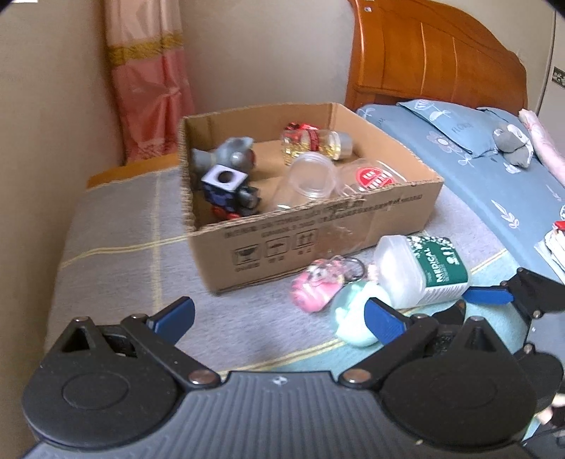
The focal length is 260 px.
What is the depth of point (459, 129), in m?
0.768
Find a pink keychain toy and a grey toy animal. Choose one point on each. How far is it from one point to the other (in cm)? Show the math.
Pink keychain toy: pixel (322, 279), depth ≈ 21.0 cm
Grey toy animal: pixel (234, 153), depth ≈ 27.3 cm
Difference in the image plane ≈ 15.1 cm
Depth difference = 27.3 − 21.0 = 6.3 cm
Total distance = √(difference in the image plane² + depth difference²) = √(15.1² + 6.3²) = 16.4 cm
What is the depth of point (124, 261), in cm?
23.8
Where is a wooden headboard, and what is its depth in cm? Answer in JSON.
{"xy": [412, 48], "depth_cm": 84.0}
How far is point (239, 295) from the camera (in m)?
0.223
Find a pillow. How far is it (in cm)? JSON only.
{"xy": [469, 128], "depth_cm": 76.8}
